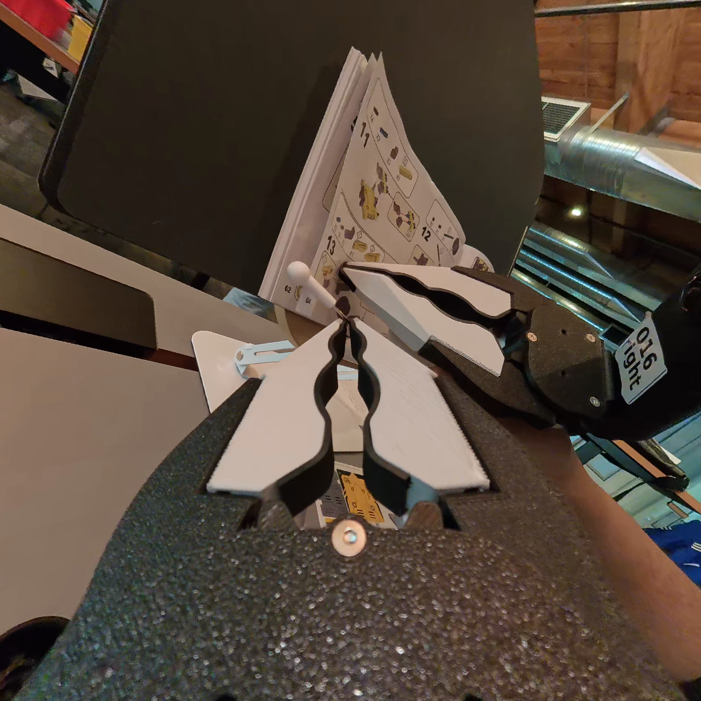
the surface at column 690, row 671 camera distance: 20.8 centimetres.
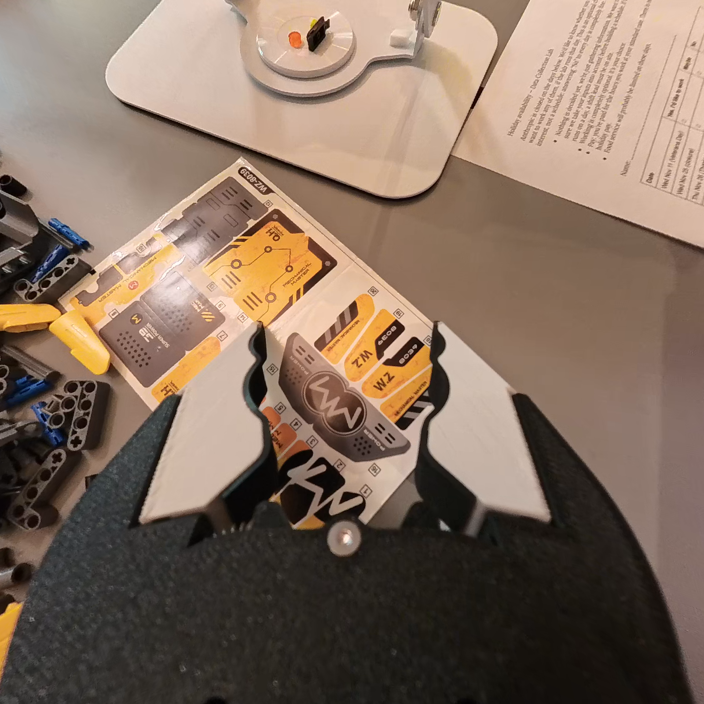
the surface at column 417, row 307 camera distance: 15.6 centimetres.
